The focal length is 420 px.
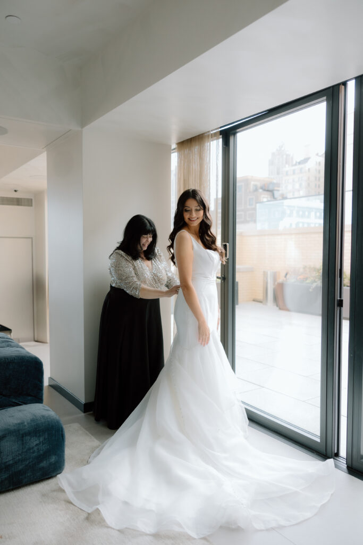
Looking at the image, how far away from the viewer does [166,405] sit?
8.30 feet

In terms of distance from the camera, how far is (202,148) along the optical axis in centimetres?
359

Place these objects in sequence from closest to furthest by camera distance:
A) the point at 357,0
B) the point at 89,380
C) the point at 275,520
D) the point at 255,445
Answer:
the point at 357,0, the point at 275,520, the point at 255,445, the point at 89,380

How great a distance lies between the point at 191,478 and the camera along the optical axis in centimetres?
221

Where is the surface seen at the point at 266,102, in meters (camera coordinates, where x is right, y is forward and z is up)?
(0.57, 2.83, 1.14)

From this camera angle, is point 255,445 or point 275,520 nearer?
point 275,520

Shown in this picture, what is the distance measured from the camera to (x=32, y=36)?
2982 millimetres

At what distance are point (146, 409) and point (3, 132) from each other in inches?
103

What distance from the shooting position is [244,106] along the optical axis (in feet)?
9.62

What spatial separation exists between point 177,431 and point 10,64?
9.28ft

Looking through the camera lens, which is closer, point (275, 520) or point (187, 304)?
point (275, 520)

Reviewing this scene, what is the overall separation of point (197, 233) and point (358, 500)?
177 cm

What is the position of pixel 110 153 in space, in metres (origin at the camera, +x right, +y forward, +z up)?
(-0.60, 3.58, 1.01)

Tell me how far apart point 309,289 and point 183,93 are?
155 cm

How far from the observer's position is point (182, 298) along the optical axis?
107 inches

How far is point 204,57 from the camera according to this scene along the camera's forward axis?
2.22 metres

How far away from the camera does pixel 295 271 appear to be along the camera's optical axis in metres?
2.98

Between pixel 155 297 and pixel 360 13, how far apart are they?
201 centimetres

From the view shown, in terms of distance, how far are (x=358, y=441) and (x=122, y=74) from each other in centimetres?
283

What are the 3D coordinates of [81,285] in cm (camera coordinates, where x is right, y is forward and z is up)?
(-84, 355, -11)

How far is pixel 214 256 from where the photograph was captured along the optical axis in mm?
2686

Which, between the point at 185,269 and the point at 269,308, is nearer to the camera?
the point at 185,269

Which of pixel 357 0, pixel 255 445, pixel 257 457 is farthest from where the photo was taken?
pixel 255 445
